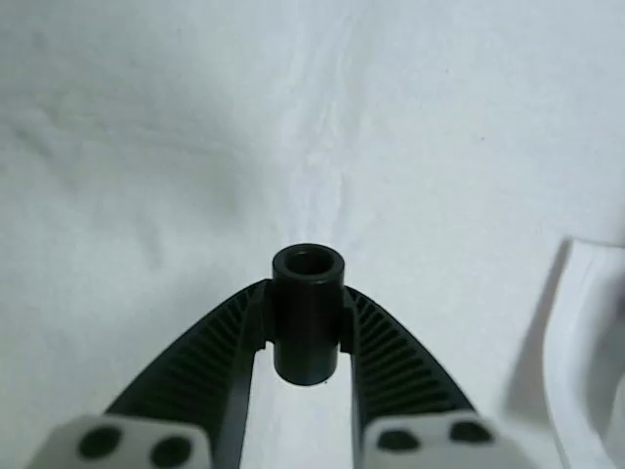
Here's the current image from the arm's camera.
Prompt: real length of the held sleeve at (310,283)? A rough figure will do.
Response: Approx. 4 cm.

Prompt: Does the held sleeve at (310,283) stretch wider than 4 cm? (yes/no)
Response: No.

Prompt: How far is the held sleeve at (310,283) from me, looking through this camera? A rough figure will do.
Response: Approx. 12 cm.

